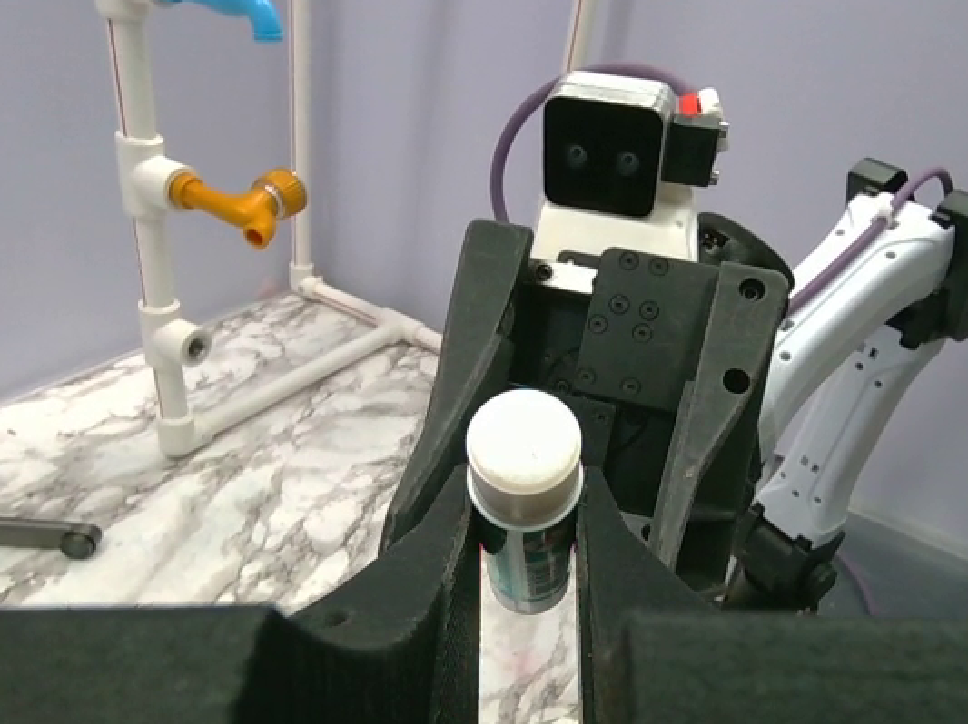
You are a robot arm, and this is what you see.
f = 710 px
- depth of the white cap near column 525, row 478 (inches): 4
